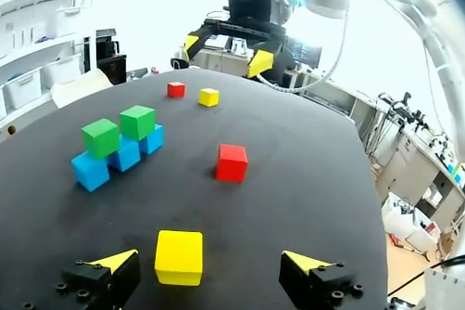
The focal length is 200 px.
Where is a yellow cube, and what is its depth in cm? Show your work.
Location: (179, 256)
Edges: (154, 257), (203, 259)
Size in the image = sqrt((203 - 154)**2 + (259 - 257)**2) = 49 px
True size ~ 3.1 cm
Distance from the camera = focal length * true size / size in the image = 200 * 3.1 / 49 = 12.7 cm
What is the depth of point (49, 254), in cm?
12.2
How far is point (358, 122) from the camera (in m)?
2.01
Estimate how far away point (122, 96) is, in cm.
40.4
